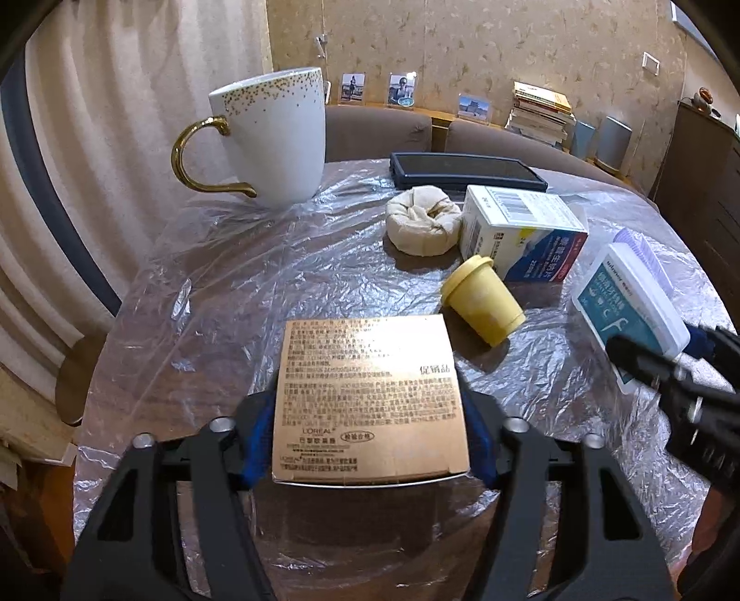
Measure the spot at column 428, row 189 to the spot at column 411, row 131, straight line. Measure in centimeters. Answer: 95.2cm or so.
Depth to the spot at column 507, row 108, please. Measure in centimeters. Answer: The spot at column 507, row 108 sits about 89.8cm away.
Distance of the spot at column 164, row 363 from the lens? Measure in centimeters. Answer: Depth: 13.5cm.
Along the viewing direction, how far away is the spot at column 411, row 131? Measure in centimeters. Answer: About 94.2cm.
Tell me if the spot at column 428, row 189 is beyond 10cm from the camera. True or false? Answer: True.
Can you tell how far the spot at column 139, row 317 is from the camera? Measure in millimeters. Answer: Depth: 157mm.
